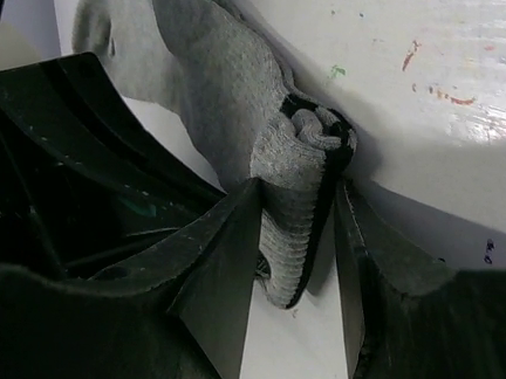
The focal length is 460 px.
> Is the gripper going to be short of the grey fabric sock even after moving 5 inches in the direction it points? Answer yes or no.
No
> Could you tell me how far to the left or right the grey fabric sock is from the fingers? No need to be exact.
2 inches to the left
